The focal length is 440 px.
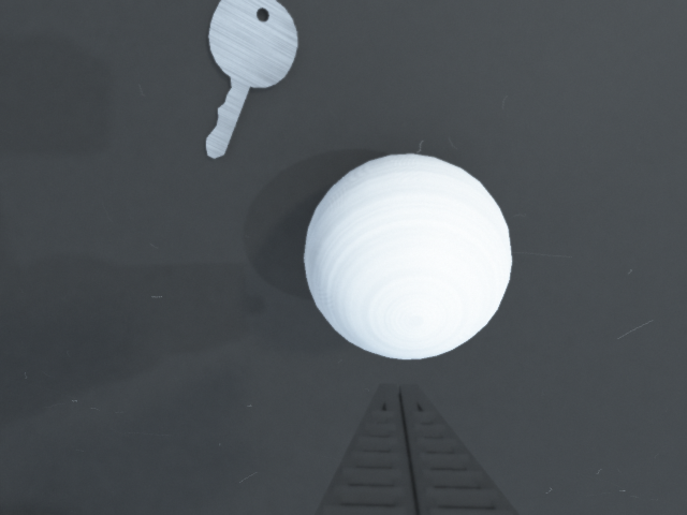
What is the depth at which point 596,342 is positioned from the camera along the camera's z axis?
0.208m

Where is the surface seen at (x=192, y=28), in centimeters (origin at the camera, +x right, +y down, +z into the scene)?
(-4.9, -7.4, 14.3)

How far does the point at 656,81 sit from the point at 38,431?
33.9 centimetres

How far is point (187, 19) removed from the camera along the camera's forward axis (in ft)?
0.466

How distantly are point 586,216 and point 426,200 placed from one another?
0.306ft

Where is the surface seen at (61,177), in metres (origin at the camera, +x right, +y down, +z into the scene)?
(-0.110, -0.031, 0.171)

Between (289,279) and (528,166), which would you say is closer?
(528,166)

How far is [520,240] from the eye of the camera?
181 mm

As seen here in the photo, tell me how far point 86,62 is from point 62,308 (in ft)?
0.375

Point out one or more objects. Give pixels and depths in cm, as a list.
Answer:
- ball [408, 256]: 11.4 cm
- key [248, 57]: 14.5 cm

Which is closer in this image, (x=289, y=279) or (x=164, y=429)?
(x=289, y=279)

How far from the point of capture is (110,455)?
263 millimetres

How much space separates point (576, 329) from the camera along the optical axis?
20.5cm

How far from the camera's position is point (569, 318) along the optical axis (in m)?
0.201

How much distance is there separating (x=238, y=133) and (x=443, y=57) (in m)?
0.076

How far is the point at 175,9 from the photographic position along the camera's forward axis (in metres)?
0.141

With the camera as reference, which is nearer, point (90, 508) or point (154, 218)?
point (154, 218)

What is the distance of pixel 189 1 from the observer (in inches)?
5.49
